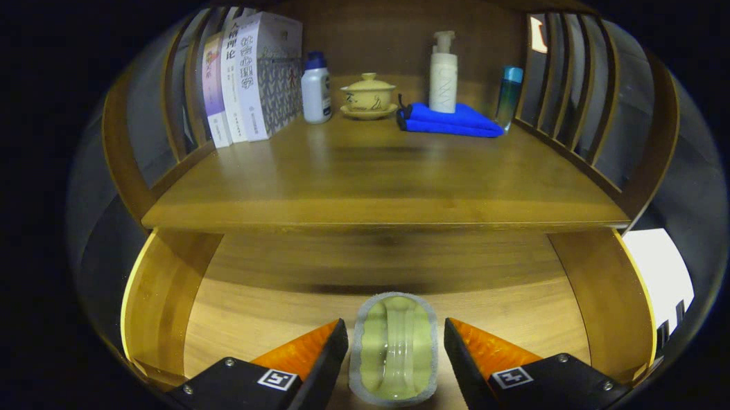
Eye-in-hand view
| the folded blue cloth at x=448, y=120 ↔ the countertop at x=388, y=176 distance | 16.6cm. |
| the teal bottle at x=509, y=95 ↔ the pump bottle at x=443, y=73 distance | 12.1cm. |
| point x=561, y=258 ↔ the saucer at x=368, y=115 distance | 36.7cm. |
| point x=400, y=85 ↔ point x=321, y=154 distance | 27.7cm. |
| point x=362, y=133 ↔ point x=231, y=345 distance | 32.5cm. |
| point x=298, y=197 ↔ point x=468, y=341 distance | 15.6cm. |
